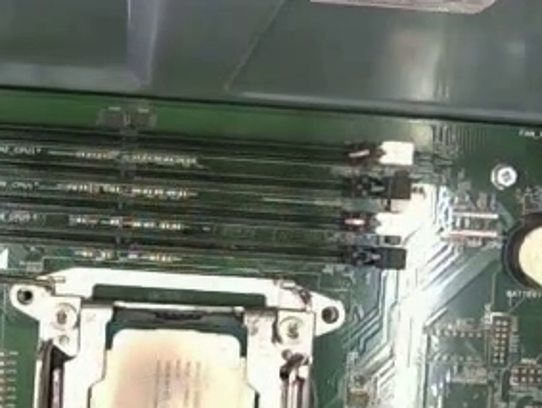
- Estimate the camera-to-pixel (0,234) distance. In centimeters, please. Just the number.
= 22
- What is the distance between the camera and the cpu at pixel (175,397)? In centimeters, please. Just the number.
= 23
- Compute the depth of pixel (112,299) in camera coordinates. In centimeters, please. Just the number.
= 23
